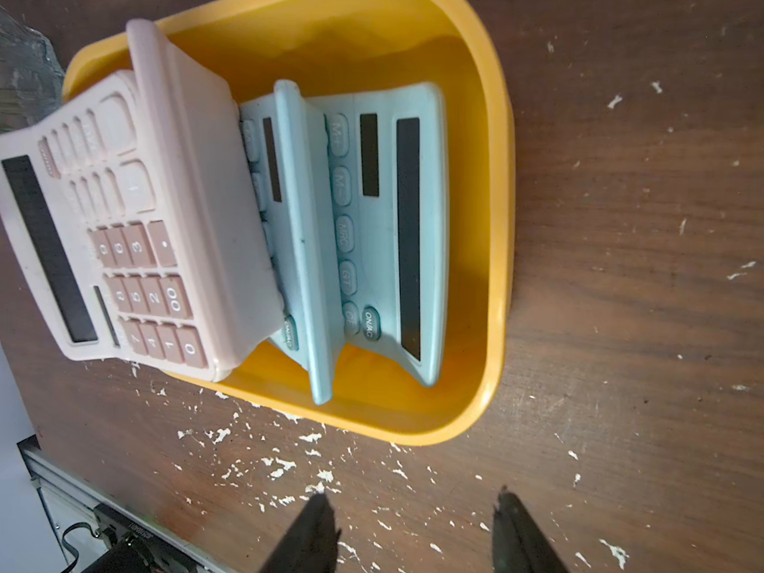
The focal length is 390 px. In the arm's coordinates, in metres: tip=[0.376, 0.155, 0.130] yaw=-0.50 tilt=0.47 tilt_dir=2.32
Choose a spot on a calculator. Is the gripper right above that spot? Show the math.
Calculator: at (121, 185)
Spot straight below the gripper: (476, 402)
Offset right in the picture ≈ -0.136 m
Offset up in the picture ≈ 0.068 m
Picture right, in the arm's axes = (cos(yaw), sin(yaw)) = (cos(-0.50), sin(-0.50)) = (0.878, -0.479)
Picture up, in the arm's axes = (-sin(yaw), cos(yaw)) = (0.479, 0.878)
Move = offset right × picture right + offset up × picture up = -0.136 × (0.878, -0.479) + 0.068 × (0.479, 0.878) = (-0.087, 0.125) m
New position = tip + move = (0.376, 0.155) + (-0.087, 0.125) = (0.289, 0.280) m
Distance to move = √((-0.087)² + 0.125²) = 0.152 m
Lined up (within 0.02 m)? 0.152 ≥ 0.02, so no
